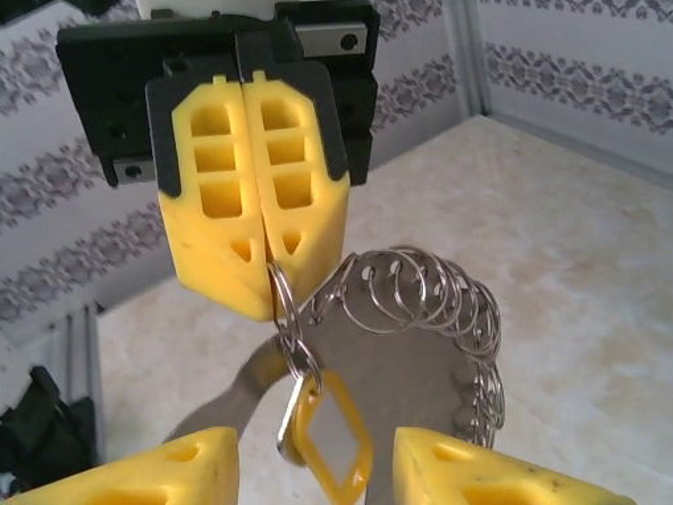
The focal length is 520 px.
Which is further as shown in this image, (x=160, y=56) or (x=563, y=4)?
(x=563, y=4)

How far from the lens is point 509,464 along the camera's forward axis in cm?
7.6

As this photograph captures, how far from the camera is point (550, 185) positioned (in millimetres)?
690

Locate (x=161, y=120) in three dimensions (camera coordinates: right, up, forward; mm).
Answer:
(-47, 35, 138)

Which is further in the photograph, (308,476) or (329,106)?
(308,476)

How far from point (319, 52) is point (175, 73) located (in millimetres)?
52

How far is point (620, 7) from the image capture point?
606 millimetres

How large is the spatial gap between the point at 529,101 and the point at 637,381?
20.20 inches

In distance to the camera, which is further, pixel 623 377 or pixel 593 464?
pixel 623 377

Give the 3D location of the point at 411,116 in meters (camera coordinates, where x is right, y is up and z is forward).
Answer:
(0.129, 0.234, 0.906)

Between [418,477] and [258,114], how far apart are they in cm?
10.3

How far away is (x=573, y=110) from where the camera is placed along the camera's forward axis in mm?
751

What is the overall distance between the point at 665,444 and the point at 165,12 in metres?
0.449

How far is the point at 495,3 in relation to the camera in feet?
2.582

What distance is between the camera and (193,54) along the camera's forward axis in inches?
6.16

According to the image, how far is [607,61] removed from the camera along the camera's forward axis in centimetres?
65.8

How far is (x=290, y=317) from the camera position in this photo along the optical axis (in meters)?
0.129
